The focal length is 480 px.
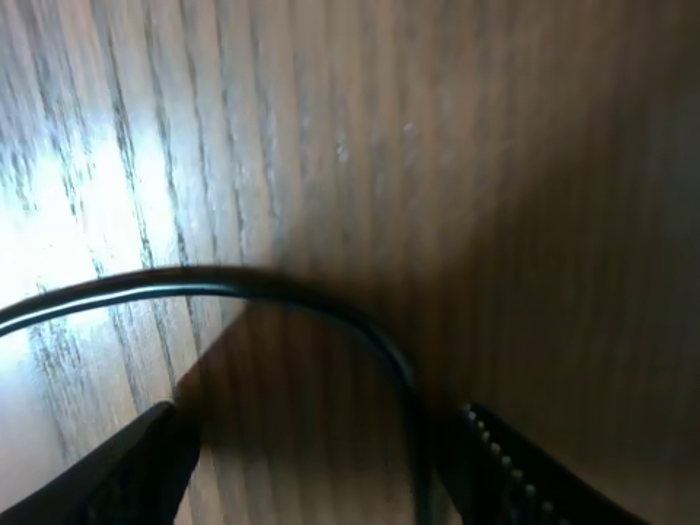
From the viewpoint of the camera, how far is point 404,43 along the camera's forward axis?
0.078 metres

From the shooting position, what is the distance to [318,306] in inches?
3.49

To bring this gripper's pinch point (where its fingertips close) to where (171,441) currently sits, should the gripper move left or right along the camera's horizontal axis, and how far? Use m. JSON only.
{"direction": "left", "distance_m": 0.024}

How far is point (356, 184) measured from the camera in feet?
0.278

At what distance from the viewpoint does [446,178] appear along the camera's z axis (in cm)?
8.5

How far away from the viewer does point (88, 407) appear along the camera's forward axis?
3.72 inches

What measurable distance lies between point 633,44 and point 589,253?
3.6 cm

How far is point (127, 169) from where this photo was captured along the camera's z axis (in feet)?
0.265

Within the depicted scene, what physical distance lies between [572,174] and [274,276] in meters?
0.056

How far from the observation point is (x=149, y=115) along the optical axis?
3.09 inches

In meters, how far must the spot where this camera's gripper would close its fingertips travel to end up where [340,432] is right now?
0.007

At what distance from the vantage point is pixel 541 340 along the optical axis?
0.313ft

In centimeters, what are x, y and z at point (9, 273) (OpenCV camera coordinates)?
(-6.4, 0.2, 8.5)

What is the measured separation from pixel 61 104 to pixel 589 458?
0.125 metres

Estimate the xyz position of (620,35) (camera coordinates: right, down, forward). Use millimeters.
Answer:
(44, -37, 80)

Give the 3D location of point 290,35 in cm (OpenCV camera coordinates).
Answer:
(-1.0, -3.7, 7.7)

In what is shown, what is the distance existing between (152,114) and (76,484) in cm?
5.7

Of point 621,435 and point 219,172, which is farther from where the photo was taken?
point 621,435

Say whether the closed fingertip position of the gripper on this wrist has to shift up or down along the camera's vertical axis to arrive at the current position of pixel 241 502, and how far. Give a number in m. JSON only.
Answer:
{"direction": "down", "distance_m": 0.020}

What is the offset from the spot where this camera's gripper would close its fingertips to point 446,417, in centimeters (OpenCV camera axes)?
(2.7, -0.2, 0.3)

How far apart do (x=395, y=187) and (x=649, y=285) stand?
53 millimetres

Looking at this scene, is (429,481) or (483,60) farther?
(429,481)

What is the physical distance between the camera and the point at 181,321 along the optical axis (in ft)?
0.296
